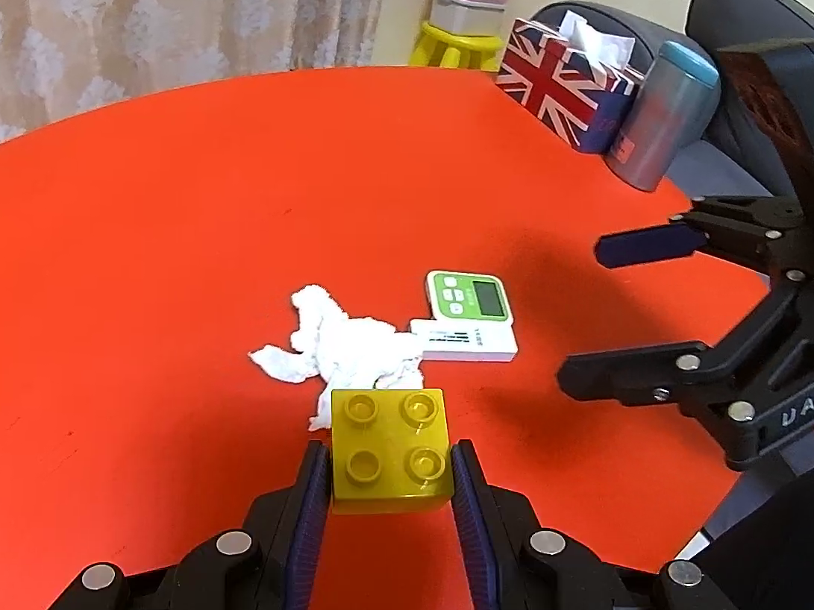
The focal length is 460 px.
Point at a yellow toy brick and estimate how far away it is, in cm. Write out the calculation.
Pixel: (390, 451)
Opposite edges: (330, 452), (451, 450)
Apparent size = √((451 − 330)² + (452 − 450)²) = 121 px
True size ≈ 3.2 cm
Depth = focal length × true size / apparent size = 460 × 3.2 / 121 = 12.2 cm
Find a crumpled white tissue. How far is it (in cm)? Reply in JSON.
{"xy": [338, 347], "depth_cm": 20.7}
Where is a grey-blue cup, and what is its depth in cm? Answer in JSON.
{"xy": [670, 115], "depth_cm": 34.1}
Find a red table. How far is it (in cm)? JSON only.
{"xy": [103, 257], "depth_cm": 23.5}
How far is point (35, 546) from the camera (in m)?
0.139
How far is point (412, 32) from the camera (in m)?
1.307
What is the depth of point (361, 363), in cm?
20.8
